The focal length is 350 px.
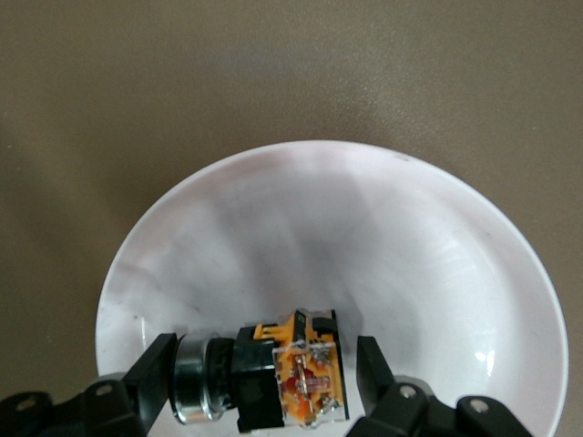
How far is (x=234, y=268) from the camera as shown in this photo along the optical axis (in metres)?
0.15

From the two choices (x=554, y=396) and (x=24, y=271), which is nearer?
(x=554, y=396)

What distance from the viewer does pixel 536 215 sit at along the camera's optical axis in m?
0.14

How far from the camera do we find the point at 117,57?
0.14 m

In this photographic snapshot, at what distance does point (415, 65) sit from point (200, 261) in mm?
114

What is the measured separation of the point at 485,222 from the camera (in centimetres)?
12.6

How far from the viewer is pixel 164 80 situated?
140mm

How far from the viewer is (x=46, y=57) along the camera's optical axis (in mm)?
141

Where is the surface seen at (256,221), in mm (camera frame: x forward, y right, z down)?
(141, -15, 1)

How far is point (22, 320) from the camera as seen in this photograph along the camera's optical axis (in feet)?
0.55

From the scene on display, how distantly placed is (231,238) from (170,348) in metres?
0.05

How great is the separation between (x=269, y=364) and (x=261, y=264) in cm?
3.9

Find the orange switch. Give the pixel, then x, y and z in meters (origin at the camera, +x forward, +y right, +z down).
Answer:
(274, 377), at (0.129, -0.007, 0.058)

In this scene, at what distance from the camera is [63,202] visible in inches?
6.05

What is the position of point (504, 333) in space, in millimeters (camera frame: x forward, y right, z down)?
(139, 84, 45)

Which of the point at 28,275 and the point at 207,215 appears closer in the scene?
the point at 207,215

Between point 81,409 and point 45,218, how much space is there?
0.302 feet

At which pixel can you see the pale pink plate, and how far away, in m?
(364, 228), 0.139 m

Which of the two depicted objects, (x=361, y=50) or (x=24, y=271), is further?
(x=24, y=271)
